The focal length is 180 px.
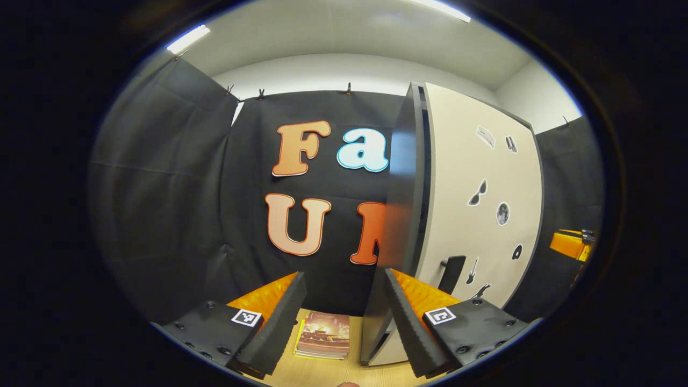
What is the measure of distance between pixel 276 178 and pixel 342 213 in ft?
1.178

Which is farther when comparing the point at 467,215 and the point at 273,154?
the point at 273,154

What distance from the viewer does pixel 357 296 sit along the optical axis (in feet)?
2.253

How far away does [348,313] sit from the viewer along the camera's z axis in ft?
2.324

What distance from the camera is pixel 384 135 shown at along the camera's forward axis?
2.339 feet

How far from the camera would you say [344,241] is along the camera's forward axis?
0.684 m

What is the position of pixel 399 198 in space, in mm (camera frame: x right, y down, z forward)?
(127, 8, 380)

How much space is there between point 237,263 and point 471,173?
1.021 metres

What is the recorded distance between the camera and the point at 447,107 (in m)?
0.245

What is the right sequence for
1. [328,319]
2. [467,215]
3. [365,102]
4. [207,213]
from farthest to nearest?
[365,102]
[207,213]
[328,319]
[467,215]

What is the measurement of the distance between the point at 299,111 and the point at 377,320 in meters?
1.027

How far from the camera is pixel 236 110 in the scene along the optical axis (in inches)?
30.24

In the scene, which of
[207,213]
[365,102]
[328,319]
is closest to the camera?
[328,319]

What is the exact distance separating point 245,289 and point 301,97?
4.135 ft

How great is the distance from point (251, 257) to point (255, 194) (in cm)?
38.0

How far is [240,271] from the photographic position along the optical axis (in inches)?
28.11

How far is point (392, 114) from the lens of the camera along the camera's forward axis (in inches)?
28.65

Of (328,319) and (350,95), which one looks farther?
(350,95)

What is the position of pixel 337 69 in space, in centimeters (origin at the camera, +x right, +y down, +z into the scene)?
(-4.4, -93.9, 83.6)

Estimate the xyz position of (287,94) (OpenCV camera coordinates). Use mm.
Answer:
(-325, -660, 794)

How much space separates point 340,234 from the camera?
0.687 metres

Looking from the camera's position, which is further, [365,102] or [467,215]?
[365,102]

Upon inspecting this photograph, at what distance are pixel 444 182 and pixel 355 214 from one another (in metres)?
0.465
